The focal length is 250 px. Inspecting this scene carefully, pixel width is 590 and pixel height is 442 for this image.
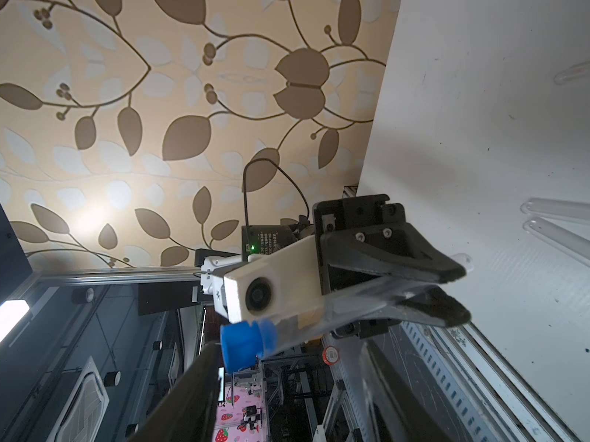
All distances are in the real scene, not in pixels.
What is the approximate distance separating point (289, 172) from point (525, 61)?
515mm

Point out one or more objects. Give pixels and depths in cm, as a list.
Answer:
- blue stopper (244, 344): 9.5 cm

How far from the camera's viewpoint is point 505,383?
32.8 centimetres

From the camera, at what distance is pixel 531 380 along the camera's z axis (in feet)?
0.989

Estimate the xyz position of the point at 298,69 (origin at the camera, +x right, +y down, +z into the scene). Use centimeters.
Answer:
(0.9, -34.5, 60.0)

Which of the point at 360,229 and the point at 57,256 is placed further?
the point at 57,256

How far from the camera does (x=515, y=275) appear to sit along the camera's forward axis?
31.3 centimetres

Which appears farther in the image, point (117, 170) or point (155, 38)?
point (117, 170)

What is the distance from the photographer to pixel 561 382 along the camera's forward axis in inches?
10.85

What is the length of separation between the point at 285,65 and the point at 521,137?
1.582 ft

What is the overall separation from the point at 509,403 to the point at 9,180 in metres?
1.045

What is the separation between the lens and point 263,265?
17.3cm

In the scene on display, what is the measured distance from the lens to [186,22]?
50.7 cm

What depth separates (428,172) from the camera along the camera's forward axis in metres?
0.442

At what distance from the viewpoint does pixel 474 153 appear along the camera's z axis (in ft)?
1.180

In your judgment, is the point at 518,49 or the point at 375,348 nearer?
the point at 375,348

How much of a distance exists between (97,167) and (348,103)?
2.179 feet

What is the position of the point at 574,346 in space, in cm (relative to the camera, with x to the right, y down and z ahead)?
(28.0, 11.8, 26.4)
